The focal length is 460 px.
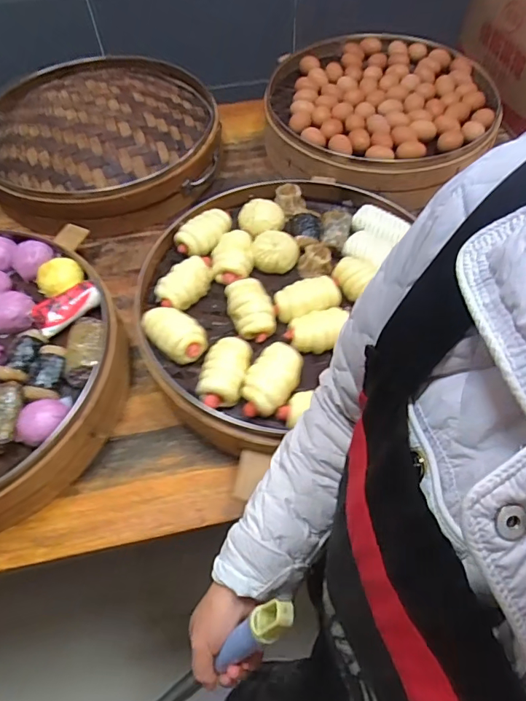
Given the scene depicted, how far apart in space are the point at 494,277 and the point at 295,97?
3.576ft

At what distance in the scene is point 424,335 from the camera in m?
0.23

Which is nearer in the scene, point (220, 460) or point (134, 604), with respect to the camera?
point (220, 460)

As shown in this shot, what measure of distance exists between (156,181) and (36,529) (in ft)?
2.17

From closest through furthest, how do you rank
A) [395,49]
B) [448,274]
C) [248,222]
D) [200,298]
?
[448,274] → [200,298] → [248,222] → [395,49]

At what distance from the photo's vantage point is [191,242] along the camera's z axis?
0.80 metres

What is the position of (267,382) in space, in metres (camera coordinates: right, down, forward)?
(0.006, 0.046, 0.651)

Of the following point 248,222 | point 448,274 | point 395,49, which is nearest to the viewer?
point 448,274

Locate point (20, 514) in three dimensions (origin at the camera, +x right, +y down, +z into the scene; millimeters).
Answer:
(-338, 228, 639)

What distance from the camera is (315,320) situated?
2.283ft

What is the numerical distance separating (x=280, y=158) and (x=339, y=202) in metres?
0.29

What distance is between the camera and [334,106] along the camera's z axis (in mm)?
1019

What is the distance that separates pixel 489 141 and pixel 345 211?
1.256 feet

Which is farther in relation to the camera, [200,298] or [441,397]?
[200,298]

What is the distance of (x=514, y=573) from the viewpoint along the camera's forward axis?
0.15 metres

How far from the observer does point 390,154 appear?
0.93m

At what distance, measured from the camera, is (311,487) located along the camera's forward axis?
41.9 cm

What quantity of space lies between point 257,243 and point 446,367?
595 mm

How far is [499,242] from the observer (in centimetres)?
17.9

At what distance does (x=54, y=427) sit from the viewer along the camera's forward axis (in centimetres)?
61.8

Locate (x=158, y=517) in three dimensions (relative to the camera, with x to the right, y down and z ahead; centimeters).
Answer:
(-14.5, 23.2, 63.7)

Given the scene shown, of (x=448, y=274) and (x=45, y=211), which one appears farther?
(x=45, y=211)

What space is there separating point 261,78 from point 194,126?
3.624ft
